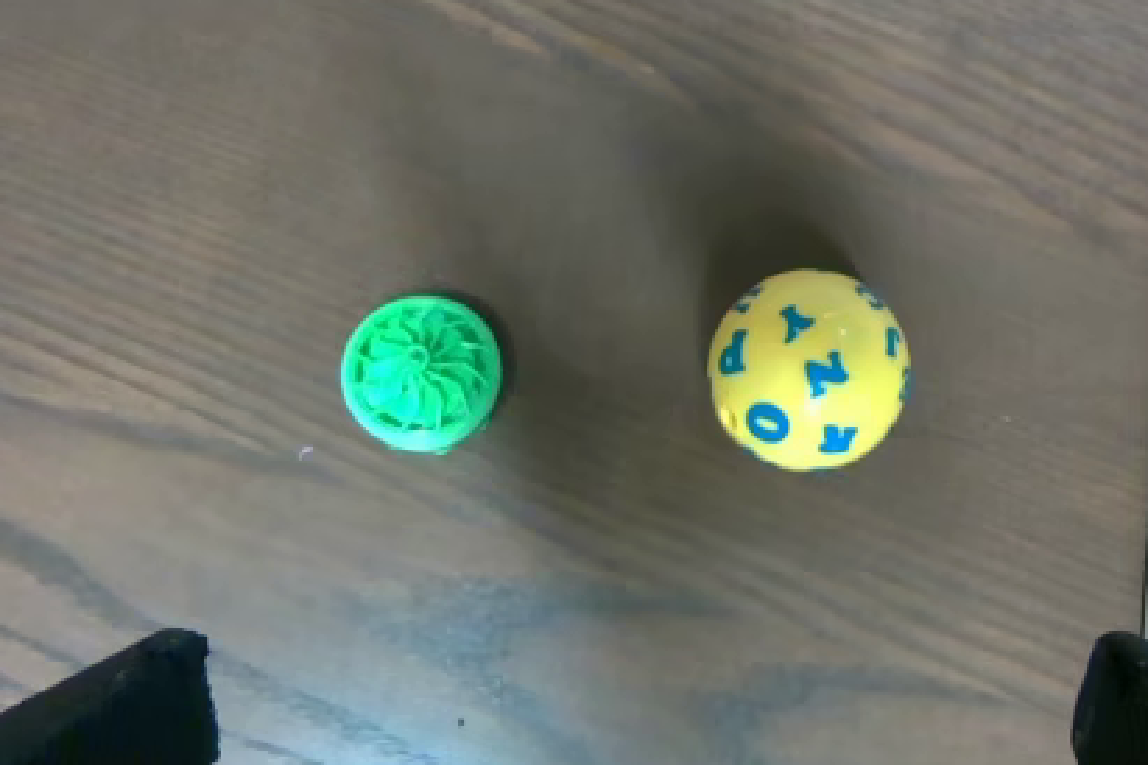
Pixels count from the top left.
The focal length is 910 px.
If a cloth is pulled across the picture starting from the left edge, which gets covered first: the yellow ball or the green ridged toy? the green ridged toy
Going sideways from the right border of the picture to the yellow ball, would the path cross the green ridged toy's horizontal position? no
